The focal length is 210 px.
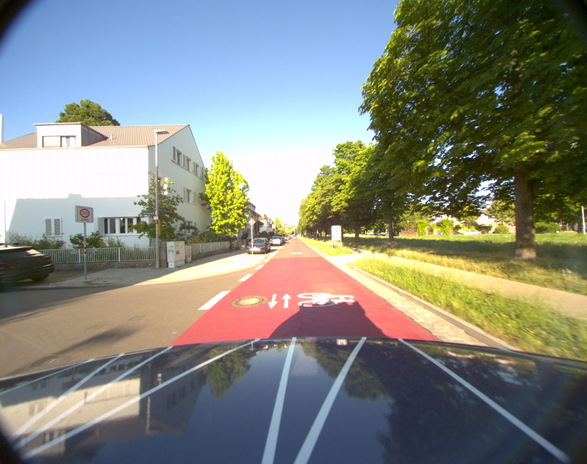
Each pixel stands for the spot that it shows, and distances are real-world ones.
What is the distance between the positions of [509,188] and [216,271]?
52.1 ft

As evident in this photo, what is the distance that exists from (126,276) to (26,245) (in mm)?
6627

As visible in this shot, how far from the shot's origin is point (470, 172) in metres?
9.73

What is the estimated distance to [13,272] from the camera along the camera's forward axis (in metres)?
7.49

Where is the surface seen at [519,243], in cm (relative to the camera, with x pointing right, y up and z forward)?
(831, -33, 763)

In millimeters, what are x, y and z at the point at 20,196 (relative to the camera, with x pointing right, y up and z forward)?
(-17911, 2491, 13439)

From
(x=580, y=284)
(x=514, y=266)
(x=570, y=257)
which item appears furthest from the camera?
(x=570, y=257)

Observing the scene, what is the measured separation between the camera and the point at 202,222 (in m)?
21.3

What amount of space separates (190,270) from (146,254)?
3.49 meters

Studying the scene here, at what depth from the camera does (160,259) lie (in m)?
10.8

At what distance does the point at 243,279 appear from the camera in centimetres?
870

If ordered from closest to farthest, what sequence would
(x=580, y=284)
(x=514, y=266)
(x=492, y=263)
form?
(x=580, y=284)
(x=514, y=266)
(x=492, y=263)

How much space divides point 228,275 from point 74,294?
535 cm

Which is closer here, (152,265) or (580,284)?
(580,284)

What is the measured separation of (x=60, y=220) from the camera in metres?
13.4

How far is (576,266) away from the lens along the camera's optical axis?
7.83 metres

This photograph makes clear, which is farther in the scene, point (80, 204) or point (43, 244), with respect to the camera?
point (80, 204)

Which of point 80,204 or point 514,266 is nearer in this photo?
point 514,266

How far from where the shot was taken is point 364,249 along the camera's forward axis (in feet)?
61.9

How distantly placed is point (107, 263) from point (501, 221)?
88.4 meters

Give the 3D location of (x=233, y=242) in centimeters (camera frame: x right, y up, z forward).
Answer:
(-681, -94, 2287)

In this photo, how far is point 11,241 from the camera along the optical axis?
13.5 meters

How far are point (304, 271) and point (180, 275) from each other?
19.3 feet
